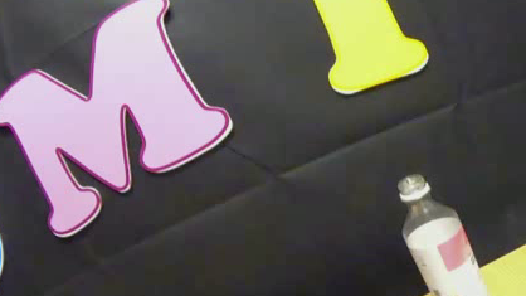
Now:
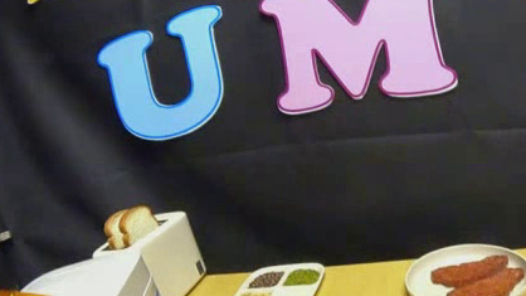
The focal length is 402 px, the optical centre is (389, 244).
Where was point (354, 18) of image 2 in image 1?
[85, 91]
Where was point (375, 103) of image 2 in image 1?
[148, 188]
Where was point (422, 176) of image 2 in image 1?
[238, 255]
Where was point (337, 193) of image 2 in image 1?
out of view
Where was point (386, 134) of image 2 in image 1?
[178, 220]
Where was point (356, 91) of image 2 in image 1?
[120, 181]
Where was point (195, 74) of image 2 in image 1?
out of view
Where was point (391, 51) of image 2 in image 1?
[139, 115]
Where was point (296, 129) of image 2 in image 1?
[84, 249]
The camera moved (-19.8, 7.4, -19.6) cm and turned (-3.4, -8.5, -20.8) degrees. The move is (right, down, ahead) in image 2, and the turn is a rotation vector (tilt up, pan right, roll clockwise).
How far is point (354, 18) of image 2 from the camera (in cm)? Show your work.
Same point in image 1: (85, 91)
Lens distortion: too large to triangulate
Estimated depth ~ 66.7 cm
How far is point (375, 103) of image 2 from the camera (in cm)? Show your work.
Same point in image 1: (148, 188)
Lens distortion: too large to triangulate
Estimated depth ~ 74.7 cm
